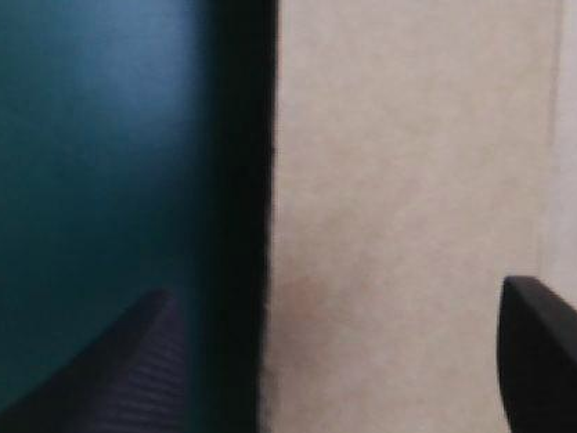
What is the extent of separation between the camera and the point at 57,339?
0.163 metres

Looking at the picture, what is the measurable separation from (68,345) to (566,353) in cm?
11.4

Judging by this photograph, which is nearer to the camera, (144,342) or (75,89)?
(144,342)

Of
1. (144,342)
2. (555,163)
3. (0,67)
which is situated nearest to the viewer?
(144,342)

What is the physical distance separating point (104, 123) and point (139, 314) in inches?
2.42

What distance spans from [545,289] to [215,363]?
9.3 cm

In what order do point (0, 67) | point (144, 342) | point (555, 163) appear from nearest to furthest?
point (144, 342) < point (0, 67) < point (555, 163)

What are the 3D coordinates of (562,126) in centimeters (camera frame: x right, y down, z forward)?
(8.2, -2.7, 20.0)

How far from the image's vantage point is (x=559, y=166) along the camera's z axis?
0.666 ft

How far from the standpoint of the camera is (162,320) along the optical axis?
10.8 cm

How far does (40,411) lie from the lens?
0.277 feet

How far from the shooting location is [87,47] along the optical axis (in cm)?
15.0

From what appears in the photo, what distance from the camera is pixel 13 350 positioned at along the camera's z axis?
0.160 m

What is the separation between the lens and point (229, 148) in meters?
0.165

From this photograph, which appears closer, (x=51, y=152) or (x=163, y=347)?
(x=163, y=347)

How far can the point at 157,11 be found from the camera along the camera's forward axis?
0.500ft

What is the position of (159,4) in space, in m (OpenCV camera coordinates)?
(-0.029, -0.048, 0.152)

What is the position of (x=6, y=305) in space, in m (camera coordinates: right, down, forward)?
(-0.061, 0.019, 0.158)

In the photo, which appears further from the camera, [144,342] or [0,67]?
[0,67]

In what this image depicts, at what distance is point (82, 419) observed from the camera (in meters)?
0.082

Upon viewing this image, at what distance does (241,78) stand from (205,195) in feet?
0.097

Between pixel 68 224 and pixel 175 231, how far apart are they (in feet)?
0.077
